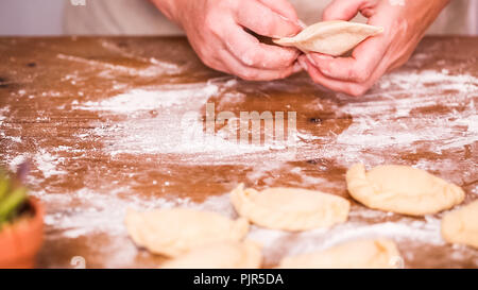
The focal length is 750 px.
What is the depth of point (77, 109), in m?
0.825
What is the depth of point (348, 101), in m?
0.851
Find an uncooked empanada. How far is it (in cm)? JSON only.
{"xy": [182, 229], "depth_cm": 62.0}
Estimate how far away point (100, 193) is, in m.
0.683
